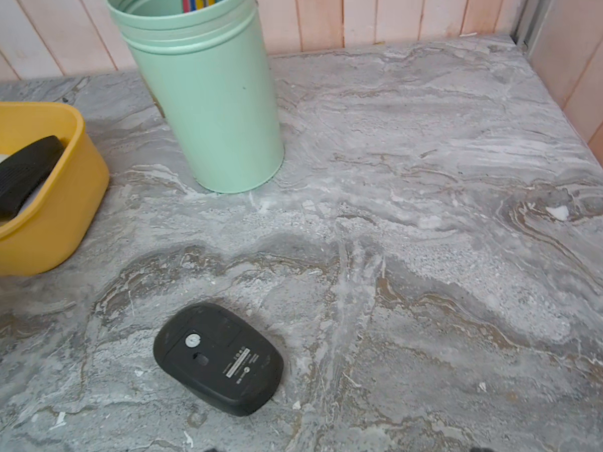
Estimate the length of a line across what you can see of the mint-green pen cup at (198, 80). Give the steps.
True size ≈ 10.2 cm
Edges: (150, 90), (268, 66)
Size in the image = √((268 − 150)² + (90 − 66)²) = 120 px
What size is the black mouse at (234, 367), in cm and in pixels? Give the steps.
True size ≈ 9.8 cm
Edges: (168, 319), (272, 395)
Size in the image = √((272 − 168)² + (395 − 319)²) = 129 px
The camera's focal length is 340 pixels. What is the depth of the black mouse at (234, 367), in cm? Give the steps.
Distance from the camera = focal length × true size ÷ size in the image = 340 × 9.8 ÷ 129 = 25.8 cm
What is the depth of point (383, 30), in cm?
53.2
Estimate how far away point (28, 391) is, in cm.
27.1
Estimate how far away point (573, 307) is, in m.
0.297
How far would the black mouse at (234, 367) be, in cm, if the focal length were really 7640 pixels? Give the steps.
Distance from the camera = focal length × true size ÷ size in the image = 7640 × 9.8 ÷ 129 = 580.4 cm
